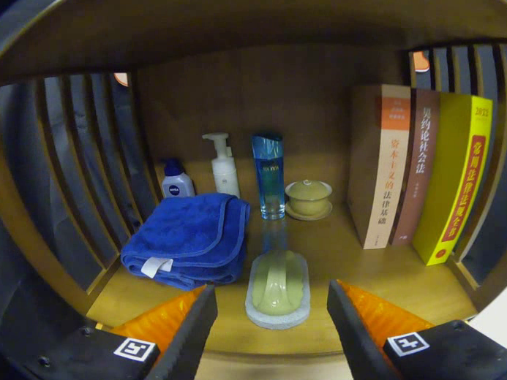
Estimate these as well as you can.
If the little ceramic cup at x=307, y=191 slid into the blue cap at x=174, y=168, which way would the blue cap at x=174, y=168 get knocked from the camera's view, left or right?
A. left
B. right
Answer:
A
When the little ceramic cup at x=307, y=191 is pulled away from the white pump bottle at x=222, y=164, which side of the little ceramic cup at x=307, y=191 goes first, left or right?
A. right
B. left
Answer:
A
